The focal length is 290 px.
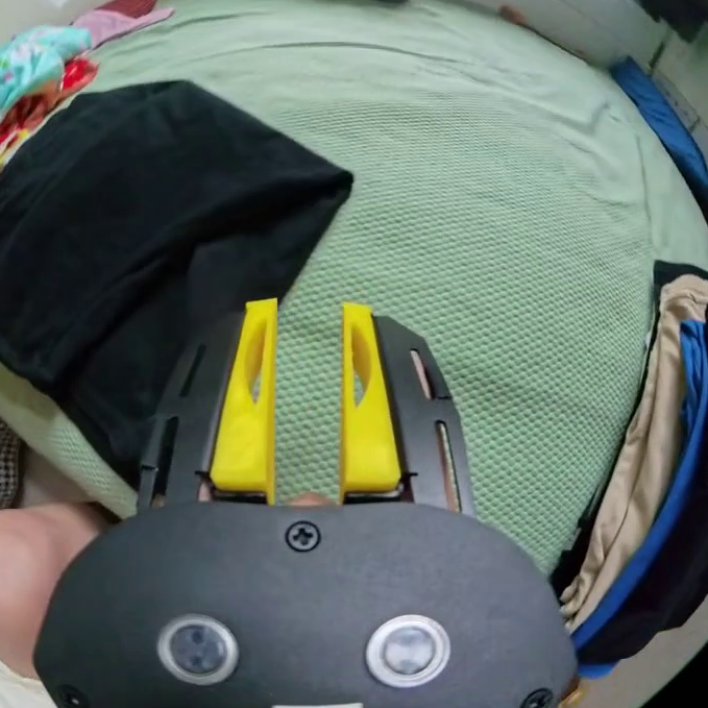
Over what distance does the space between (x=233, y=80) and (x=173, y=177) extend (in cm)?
21.2

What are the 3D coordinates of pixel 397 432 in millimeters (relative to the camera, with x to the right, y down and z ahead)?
(12, 21, 76)

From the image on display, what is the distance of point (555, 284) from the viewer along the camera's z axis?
235 mm

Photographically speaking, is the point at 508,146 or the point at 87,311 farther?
the point at 508,146

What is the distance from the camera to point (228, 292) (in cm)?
20.4

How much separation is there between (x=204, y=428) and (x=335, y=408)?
0.464 ft

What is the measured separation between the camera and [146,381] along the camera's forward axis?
181 mm

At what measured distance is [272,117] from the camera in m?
0.250

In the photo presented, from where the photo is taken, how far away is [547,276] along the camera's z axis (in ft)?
0.773

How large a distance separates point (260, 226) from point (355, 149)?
0.137m

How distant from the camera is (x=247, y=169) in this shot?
21.8 centimetres

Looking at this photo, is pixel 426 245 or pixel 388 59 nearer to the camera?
pixel 426 245

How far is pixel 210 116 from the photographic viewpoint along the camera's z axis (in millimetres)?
225

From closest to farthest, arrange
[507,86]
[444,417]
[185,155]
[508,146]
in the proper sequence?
[444,417]
[185,155]
[508,146]
[507,86]

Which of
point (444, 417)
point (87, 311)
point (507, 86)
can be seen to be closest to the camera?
point (444, 417)

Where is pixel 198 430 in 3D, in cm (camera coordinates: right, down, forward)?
(-3.9, 2.1, 6.7)

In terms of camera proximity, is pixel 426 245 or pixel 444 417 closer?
pixel 444 417

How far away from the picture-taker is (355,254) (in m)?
0.231

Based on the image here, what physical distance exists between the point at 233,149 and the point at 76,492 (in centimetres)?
37.5

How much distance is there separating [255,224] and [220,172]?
71mm

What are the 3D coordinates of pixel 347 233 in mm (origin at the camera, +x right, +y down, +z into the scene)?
(-4, -102, 234)

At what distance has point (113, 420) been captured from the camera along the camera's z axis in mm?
175

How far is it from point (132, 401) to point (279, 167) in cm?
23.5
